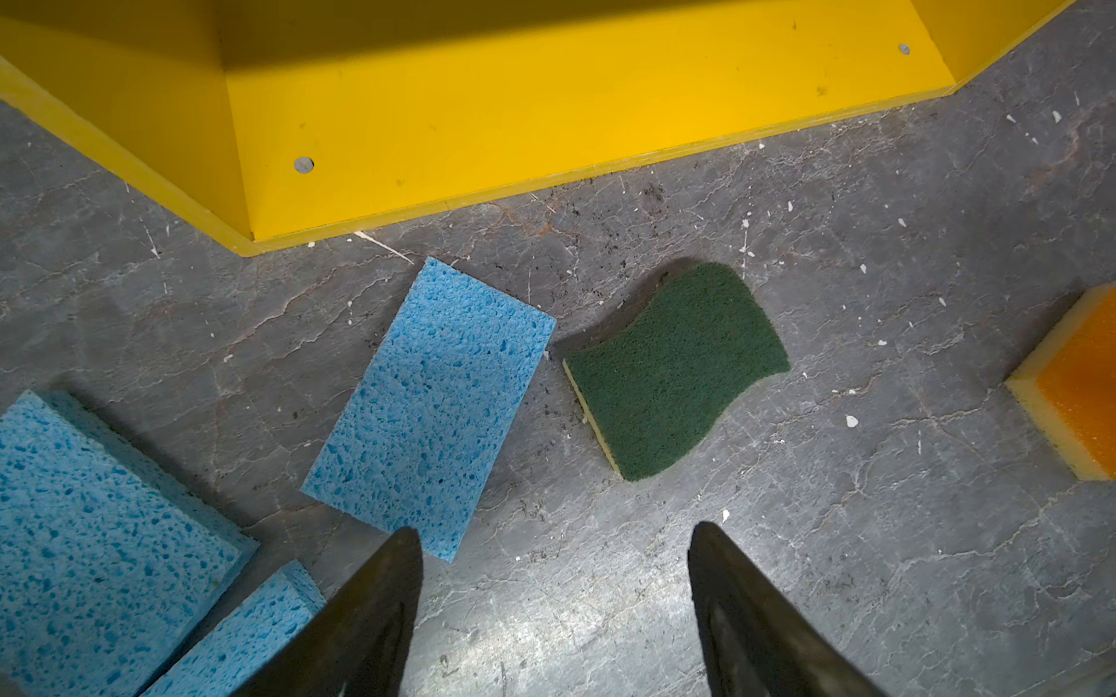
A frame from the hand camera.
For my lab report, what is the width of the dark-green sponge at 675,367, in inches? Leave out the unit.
3.1
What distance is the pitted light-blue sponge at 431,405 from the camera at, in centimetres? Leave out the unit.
19.2
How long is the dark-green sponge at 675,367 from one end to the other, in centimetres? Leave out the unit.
11.5
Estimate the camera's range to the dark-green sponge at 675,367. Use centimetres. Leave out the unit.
20.3
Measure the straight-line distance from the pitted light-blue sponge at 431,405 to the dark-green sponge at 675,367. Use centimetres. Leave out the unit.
12.5
